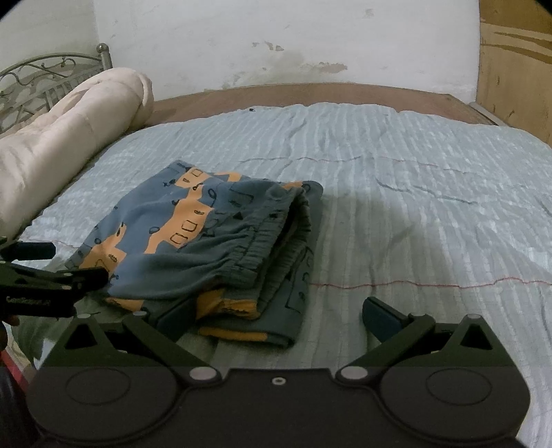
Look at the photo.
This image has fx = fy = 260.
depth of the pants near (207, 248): 182 mm.
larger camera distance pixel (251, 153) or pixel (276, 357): Pixel (251, 153).
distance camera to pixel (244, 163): 353 mm.
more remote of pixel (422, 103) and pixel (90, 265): Pixel (422, 103).
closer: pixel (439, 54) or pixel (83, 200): Pixel (83, 200).
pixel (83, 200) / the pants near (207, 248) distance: 347 mm.
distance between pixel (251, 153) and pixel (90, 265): 276 mm.
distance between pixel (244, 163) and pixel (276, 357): 281 mm.
